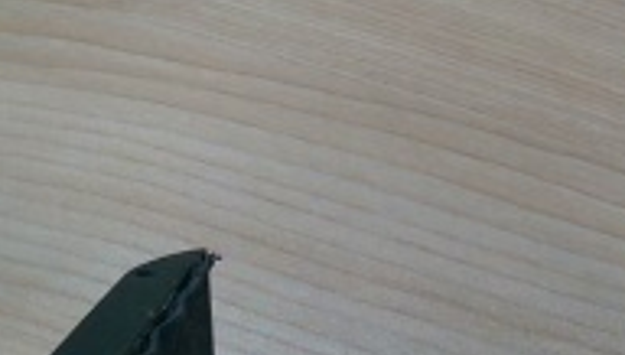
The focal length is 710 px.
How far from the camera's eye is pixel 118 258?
160 millimetres

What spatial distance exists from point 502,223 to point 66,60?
0.122 m

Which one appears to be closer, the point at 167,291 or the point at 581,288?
the point at 167,291

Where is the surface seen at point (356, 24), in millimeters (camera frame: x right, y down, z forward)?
(13, -42, 200)

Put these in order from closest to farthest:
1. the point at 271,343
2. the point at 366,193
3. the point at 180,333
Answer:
the point at 180,333 → the point at 271,343 → the point at 366,193

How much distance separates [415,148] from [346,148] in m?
0.017

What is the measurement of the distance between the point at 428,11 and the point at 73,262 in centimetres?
11.5

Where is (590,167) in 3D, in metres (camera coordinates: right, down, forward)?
(0.067, -0.002, 0.166)

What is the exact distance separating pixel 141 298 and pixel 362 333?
71 mm

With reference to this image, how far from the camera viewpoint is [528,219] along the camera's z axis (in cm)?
15.9

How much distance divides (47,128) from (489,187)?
0.110 meters

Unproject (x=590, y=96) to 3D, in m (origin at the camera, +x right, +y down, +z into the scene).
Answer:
(0.072, -0.021, 0.180)

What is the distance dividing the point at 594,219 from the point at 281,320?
0.245 feet

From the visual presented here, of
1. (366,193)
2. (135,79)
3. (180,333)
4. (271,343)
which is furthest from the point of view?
(135,79)

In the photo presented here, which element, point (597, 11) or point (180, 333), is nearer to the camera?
point (180, 333)

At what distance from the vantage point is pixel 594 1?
200 millimetres

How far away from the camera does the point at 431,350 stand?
0.464ft

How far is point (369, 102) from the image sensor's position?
183mm

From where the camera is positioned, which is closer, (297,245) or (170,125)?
(297,245)

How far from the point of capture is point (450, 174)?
0.550 feet

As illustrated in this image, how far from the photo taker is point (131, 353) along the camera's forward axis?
7.2cm

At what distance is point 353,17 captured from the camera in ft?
0.662

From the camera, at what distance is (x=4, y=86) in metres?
0.194
